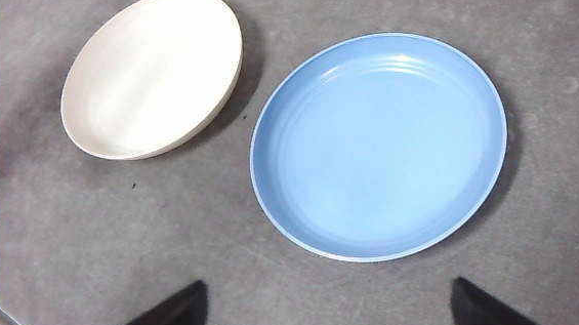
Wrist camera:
In this image, would the white plate at <152, 72> be right or left of the blue plate at <377, 146>? left
The white plate at <152, 72> doesn't move. Which direction in the frame, up or down, does the blue plate at <377, 146> have to travel to reach it? up
Does the blue plate at <377, 146> come in wider than 0.096 metres? yes
